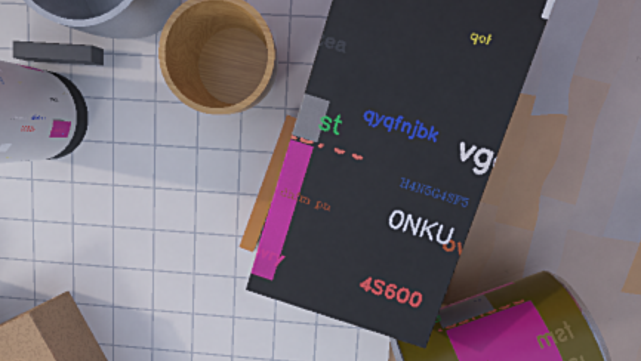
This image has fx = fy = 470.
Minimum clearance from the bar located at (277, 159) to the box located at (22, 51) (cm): 13 cm
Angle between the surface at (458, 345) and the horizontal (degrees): 46 deg
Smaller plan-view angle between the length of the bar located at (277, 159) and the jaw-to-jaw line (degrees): 70 deg
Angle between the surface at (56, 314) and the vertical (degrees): 0 deg
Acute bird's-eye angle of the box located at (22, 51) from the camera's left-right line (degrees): 4 deg
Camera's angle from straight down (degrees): 6 deg
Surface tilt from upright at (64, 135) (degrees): 0 deg
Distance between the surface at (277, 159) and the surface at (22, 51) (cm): 18 cm
